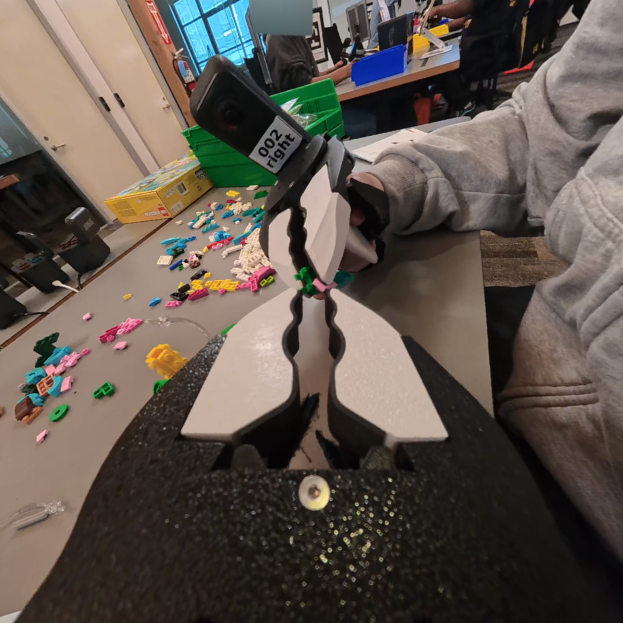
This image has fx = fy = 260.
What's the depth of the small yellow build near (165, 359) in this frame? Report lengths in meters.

~0.175 meters.

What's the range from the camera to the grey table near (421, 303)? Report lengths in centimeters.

~22.5 centimeters.

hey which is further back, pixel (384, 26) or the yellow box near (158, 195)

Pixel (384, 26).

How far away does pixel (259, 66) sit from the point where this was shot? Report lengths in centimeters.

~158.8 centimeters.

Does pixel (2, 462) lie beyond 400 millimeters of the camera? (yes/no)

No.

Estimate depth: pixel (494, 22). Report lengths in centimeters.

~196.5 centimeters.

